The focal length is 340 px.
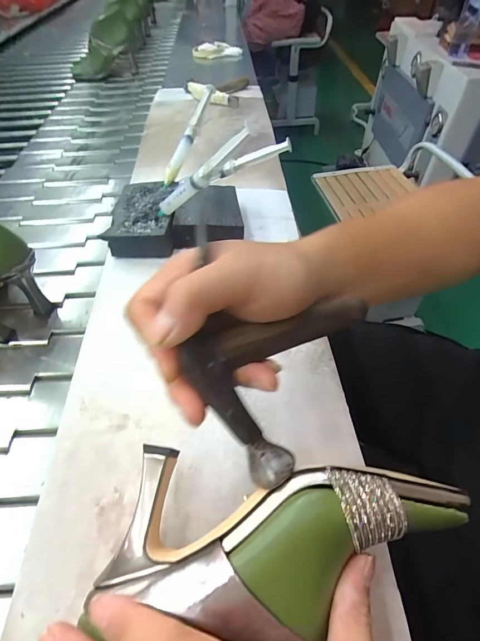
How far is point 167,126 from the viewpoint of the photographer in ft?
2.266

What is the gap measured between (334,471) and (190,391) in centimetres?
9.4

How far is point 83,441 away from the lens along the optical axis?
0.285 metres

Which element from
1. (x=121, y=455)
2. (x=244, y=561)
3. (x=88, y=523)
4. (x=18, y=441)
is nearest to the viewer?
(x=244, y=561)

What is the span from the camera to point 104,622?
6.40 inches

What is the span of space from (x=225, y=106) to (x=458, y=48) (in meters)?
0.990

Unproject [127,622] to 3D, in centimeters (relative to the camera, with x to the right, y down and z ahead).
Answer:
(-5.3, 14.1, 16.1)

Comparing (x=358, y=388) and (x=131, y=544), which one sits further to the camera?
(x=358, y=388)

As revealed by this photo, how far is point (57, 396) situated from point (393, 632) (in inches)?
13.96

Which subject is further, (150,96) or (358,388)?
(150,96)

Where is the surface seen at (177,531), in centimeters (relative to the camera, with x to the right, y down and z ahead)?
(-4.4, 15.0, 24.3)

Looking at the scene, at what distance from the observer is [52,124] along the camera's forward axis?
877 millimetres

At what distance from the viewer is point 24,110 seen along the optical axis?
96.3 cm

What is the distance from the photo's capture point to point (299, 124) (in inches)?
91.68

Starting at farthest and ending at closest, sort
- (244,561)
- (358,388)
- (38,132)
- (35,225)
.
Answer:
1. (38,132)
2. (35,225)
3. (358,388)
4. (244,561)

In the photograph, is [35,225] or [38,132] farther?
[38,132]

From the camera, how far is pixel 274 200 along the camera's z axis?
50.5 centimetres

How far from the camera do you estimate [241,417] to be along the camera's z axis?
19.5 cm

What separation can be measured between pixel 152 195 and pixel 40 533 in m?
0.393

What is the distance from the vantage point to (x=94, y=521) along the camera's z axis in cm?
24.9

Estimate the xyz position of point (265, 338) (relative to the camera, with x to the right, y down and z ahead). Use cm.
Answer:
(1.6, 1.1, 20.5)

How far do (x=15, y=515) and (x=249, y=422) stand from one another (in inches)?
10.07

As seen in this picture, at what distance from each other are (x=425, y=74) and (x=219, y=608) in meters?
1.606
